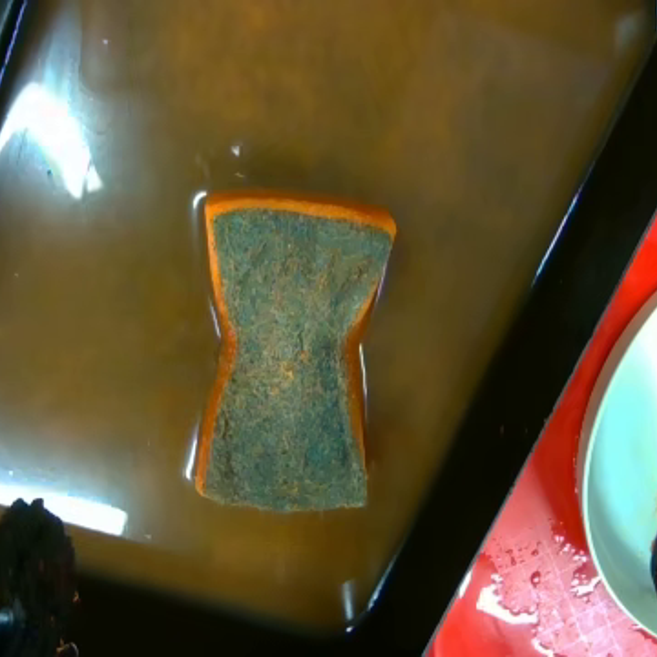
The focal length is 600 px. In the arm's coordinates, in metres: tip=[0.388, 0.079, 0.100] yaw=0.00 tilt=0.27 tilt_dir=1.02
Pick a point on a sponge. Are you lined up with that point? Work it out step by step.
Sponge: at (291, 356)
Where the gripper would land: (319, 383)
Offset right in the image ≈ -0.008 m
Offset up in the image ≈ 0.009 m
Image right, in the arm's axes = (cos(yaw), sin(yaw)) = (cos(0.00), sin(0.00)) = (1.000, 0.000)
Image up, in the arm's axes = (-sin(yaw), cos(yaw)) = (0.000, 1.000)
Move = offset right × image right + offset up × image up = -0.008 × (1.000, 0.000) + 0.009 × (0.000, 1.000) = (-0.008, 0.009) m
New position = tip + move = (0.388, 0.079) + (-0.008, 0.009) = (0.380, 0.088) m
Length of the move = √((-0.008)² + 0.009²) = 0.012 m
Lined up (within 0.02 m)? 0.012 < 0.02, so yes
